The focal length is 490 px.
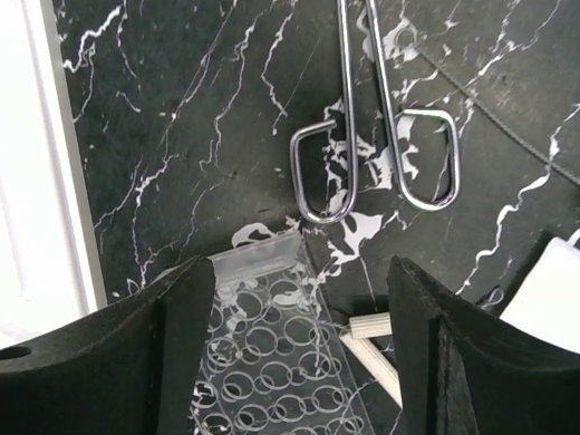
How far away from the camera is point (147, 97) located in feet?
0.75

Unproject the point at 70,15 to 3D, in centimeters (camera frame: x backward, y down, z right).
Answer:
(-22.1, -9.1, -9.8)

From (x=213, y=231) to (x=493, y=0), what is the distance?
0.539ft

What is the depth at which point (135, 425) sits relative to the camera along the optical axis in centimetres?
9.0

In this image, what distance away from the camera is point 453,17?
0.20 metres

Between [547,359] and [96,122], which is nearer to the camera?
[547,359]

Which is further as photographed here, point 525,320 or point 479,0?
point 525,320

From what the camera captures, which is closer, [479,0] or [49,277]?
[479,0]

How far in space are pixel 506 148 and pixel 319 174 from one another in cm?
8.6

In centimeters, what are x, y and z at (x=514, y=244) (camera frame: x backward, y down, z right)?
(-22.4, 1.3, 10.8)

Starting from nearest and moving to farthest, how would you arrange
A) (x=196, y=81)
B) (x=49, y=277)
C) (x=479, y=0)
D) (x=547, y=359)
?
(x=547, y=359) < (x=479, y=0) < (x=196, y=81) < (x=49, y=277)

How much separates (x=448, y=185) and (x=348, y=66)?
0.07m

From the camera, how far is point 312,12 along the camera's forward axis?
20.6 cm

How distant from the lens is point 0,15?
0.693 ft

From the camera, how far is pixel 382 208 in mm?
228

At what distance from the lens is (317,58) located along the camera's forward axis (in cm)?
21.2

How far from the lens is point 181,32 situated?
0.711 feet

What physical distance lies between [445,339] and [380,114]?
0.15 m

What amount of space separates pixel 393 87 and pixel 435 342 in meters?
0.15

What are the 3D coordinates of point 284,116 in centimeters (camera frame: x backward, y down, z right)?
(-22.2, -4.6, -0.2)

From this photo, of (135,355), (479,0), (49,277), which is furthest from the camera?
(49,277)

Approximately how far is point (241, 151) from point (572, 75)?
0.15 meters

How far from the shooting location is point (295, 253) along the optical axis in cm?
24.1
